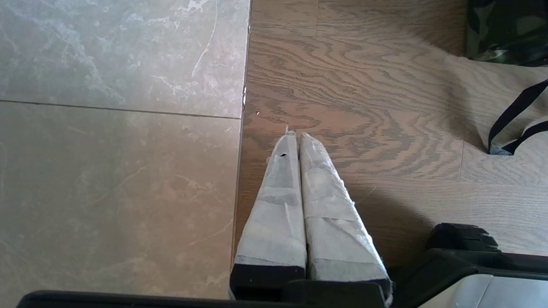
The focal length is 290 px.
**Question:** The surface at x=62, y=57 to the surface at x=382, y=141, how far?
A) 66.0cm B) 8.2cm C) 32.9cm D) 16.4cm
**Answer:** A)

**Question:** How far away does the surface at x=62, y=57 sit from the point where this was shot?
A) 26.3cm B) 56.6cm
**Answer:** B)

**Question:** Range to the surface at x=477, y=46?
A) 85.1cm B) 136.8cm C) 52.9cm D) 219.9cm
**Answer:** C)

**Question:** Checking: how far is the surface at x=170, y=237 from my camera right now?
A) 57.2cm B) 91.5cm
**Answer:** A)

**Question:** What distance separates the surface at x=464, y=210 from the camera?
A) 57.7cm B) 91.2cm
**Answer:** A)

